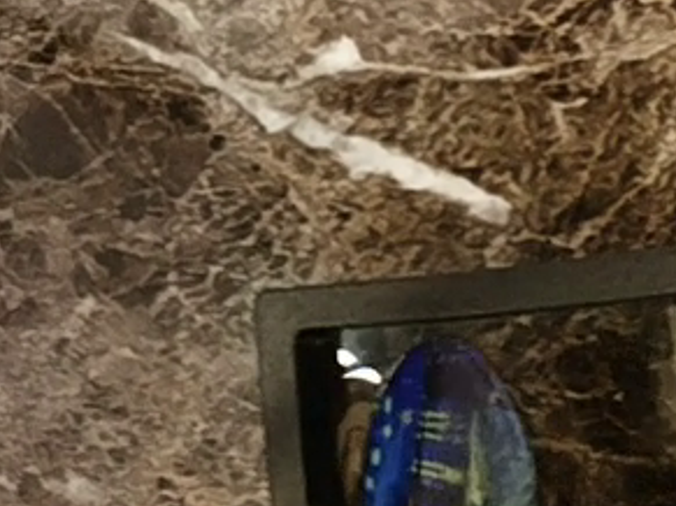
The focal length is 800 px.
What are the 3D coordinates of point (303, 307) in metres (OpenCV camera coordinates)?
(-0.005, 0.008, 0.119)

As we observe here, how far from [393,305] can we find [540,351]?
0.03 m

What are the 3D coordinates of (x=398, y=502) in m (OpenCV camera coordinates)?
(0.007, 0.030, 0.091)

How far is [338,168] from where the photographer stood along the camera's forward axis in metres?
0.14

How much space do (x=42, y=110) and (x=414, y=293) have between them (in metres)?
0.10

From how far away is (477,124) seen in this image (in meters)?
0.13

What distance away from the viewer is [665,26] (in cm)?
12.1

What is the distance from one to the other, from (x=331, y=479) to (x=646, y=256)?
5.7 centimetres

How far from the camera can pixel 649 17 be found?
0.399 ft

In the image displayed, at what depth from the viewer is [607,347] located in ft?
0.40

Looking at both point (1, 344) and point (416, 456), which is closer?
point (416, 456)

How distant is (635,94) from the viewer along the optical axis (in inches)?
4.80

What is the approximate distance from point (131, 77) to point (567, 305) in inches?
3.82

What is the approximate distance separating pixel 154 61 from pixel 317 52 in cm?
3.5

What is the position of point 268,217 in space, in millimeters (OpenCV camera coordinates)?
(-12, -6, 142)

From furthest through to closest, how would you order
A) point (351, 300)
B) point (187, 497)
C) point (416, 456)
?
1. point (187, 497)
2. point (351, 300)
3. point (416, 456)

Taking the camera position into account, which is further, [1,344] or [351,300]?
[1,344]

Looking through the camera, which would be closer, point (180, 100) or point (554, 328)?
point (554, 328)

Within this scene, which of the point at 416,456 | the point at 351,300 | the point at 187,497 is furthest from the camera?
the point at 187,497

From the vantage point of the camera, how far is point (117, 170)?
153mm

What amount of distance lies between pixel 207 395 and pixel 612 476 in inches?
2.81

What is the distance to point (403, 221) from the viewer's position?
134 millimetres

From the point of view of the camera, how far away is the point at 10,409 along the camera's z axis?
159 millimetres
